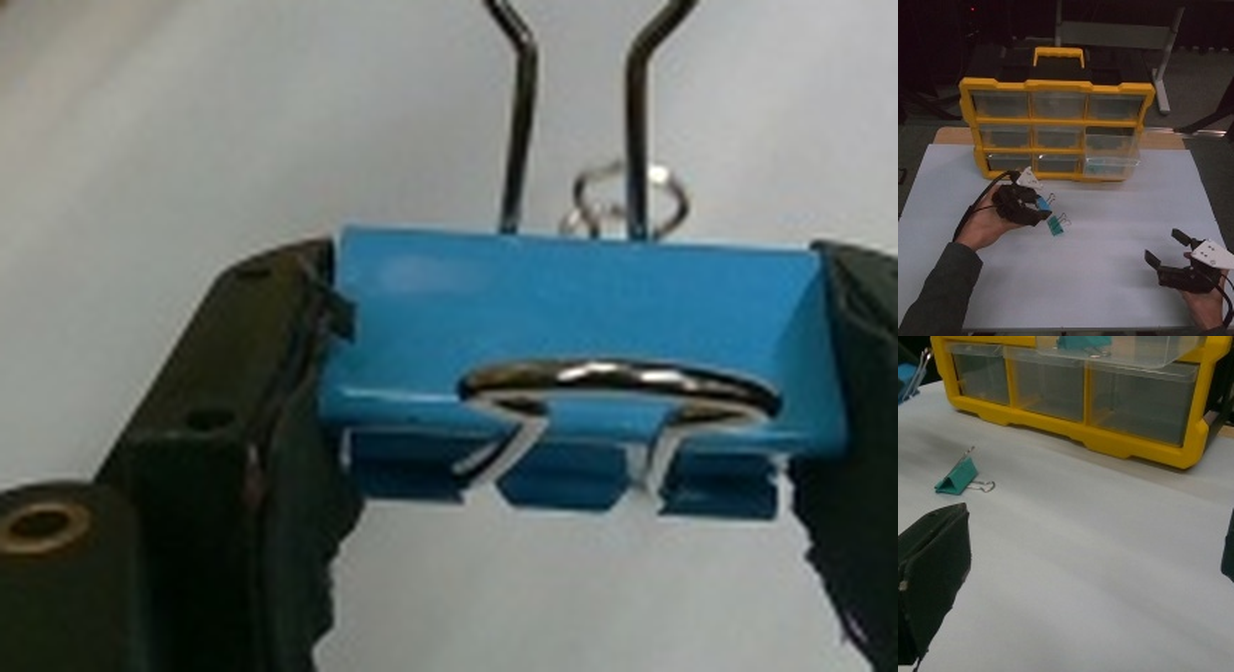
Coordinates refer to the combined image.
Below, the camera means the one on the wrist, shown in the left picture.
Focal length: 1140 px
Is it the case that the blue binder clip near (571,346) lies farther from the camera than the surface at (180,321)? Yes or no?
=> no
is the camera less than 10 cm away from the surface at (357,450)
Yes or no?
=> yes
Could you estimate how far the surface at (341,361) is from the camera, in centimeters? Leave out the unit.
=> 8.2
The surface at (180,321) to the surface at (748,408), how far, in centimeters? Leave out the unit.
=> 15.1
